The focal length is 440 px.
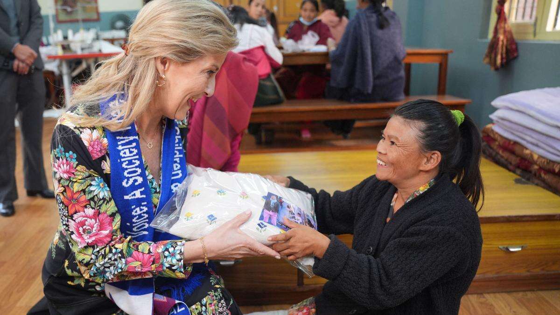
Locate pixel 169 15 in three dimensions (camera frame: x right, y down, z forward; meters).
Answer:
(-0.26, -0.33, 1.03)

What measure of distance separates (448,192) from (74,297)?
3.28ft

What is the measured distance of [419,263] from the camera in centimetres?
105

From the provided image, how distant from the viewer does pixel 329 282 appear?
1355mm

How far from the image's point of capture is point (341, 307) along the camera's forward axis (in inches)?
51.2

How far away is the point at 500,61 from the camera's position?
9.27 ft

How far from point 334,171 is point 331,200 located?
74 cm

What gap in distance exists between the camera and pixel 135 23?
1.09m

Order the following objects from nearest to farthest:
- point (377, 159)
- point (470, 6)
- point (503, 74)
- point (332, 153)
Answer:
point (377, 159), point (332, 153), point (503, 74), point (470, 6)

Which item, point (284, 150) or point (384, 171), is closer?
point (384, 171)

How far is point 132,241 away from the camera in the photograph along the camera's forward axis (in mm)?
1110

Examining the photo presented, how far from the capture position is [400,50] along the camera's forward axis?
331cm

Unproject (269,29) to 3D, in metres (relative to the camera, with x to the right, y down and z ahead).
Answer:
(-0.11, -1.26, 4.33)

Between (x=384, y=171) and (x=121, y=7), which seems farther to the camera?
(x=121, y=7)

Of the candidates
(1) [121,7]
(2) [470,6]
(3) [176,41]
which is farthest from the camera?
(1) [121,7]

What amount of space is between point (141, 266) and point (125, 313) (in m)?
0.21

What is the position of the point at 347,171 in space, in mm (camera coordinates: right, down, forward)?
(333, 71, 2172)

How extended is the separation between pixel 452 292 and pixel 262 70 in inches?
92.8

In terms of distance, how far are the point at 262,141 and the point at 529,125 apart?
8.77 ft

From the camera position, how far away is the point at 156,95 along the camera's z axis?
1165 millimetres

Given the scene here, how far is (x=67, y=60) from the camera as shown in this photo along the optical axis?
16.4 feet

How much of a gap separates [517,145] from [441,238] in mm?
1322

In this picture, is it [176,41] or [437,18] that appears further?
[437,18]
